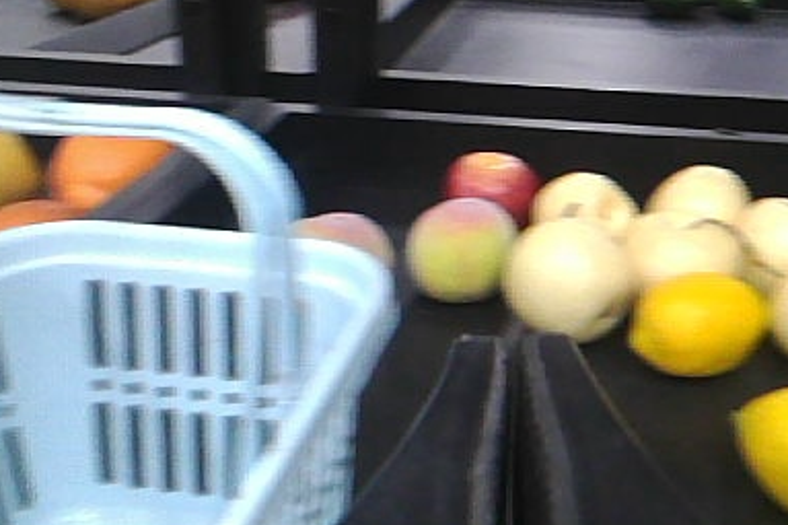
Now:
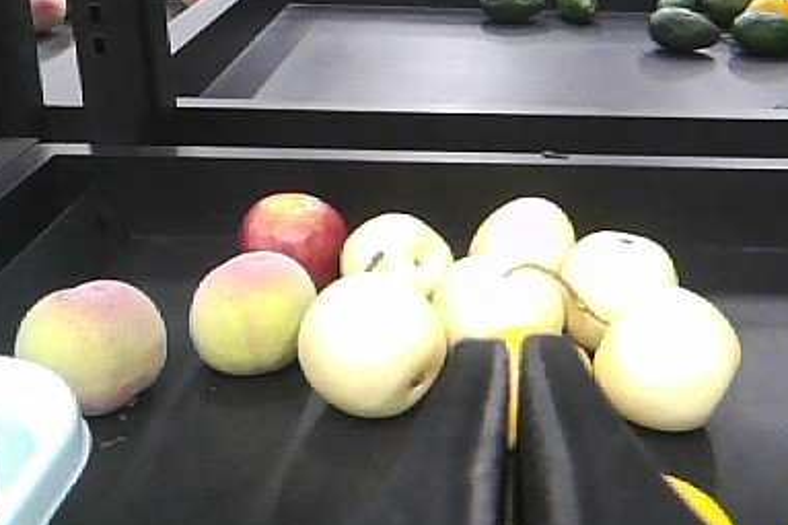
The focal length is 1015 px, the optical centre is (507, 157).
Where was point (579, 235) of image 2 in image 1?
[751, 199]
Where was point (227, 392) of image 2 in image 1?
[439, 316]
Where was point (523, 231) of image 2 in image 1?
[700, 193]
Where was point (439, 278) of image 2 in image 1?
[626, 228]
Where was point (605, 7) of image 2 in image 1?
[764, 4]
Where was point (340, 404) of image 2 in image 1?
[538, 328]
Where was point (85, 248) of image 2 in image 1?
[312, 192]
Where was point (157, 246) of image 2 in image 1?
[368, 195]
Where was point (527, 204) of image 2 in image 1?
[703, 170]
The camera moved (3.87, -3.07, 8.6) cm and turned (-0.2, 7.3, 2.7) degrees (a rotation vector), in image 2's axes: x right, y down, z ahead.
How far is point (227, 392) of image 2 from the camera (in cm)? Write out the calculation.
In image 1: (439, 316)
Lens distortion: small
Without the rotation = (439, 316) rotated by (0.2, -7.3, -2.7) degrees = (315, 321)
Disparity in x = 315 − 227 = 88 px
Pixels from centre = 315 − 507 = -192 px
Depth = (focal length × move right − pixels from centre × move ahead) ÷ disparity = (1015 × 3.87 − (-192) × 8.6) ÷ 88 = (3928.05 − (-1651.2)) ÷ 88 = 5579.25 ÷ 88 = 63.4 cm
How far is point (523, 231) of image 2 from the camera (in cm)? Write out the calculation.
In image 1: (700, 193)
Lens distortion: small
Without the rotation = (700, 193) rotated by (0.2, -7.3, -2.7) degrees = (570, 183)
Disparity in y = 183 − 231 = -48 px
Pixels from centre = 183 − 157 = 26 px
Depth = (focal length × move down − pixels from centre × move ahead) ÷ disparity = (1015 × (-3.07) − 26 × 8.6) ÷ (-48) = (-3116.05 − 223.6) ÷ (-48) = -3339.65 ÷ (-48) = 69.6 cm
